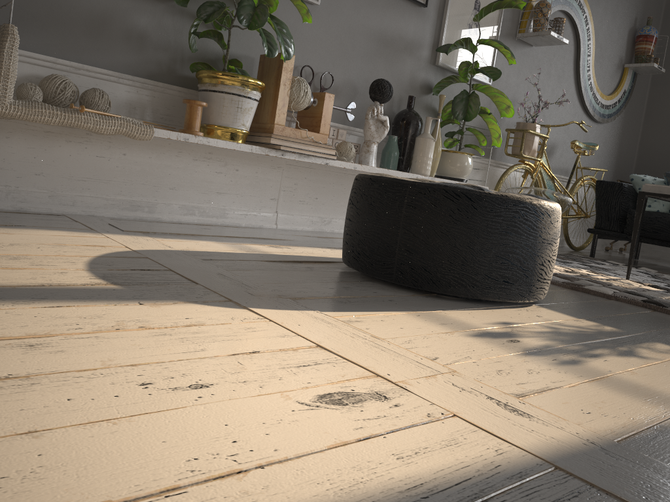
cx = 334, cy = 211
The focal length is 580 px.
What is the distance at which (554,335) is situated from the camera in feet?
4.79

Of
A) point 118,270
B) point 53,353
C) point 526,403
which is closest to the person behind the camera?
point 53,353

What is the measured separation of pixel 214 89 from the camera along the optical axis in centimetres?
239

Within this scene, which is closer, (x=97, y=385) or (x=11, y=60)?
(x=97, y=385)

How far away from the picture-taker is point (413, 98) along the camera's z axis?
3.37 metres

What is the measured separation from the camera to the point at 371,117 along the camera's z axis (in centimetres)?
310

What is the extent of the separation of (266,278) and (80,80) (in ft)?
4.17

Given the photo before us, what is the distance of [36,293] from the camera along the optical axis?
1.13m

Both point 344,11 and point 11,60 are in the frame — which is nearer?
point 11,60

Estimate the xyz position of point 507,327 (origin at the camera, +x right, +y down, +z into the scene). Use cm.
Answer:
(44, 30, 147)

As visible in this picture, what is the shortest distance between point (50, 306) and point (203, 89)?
1518 mm

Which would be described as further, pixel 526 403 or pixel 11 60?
pixel 11 60

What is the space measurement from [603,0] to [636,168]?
1.75 metres

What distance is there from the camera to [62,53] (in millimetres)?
2239

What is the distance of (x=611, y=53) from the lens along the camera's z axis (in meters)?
5.09

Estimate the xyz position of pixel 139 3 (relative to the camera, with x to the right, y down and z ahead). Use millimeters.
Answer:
(-810, -863, 2400)

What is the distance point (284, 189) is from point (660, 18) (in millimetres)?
4657

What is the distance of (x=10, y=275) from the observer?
123 centimetres

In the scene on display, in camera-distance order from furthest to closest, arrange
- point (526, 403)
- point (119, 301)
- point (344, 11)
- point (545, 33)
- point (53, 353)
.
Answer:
point (545, 33), point (344, 11), point (119, 301), point (526, 403), point (53, 353)

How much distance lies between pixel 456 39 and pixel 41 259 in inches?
117

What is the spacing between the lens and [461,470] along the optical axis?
0.67 meters

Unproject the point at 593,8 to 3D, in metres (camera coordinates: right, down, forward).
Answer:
(2.13, -1.68, 4.77)

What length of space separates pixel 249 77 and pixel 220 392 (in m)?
1.81
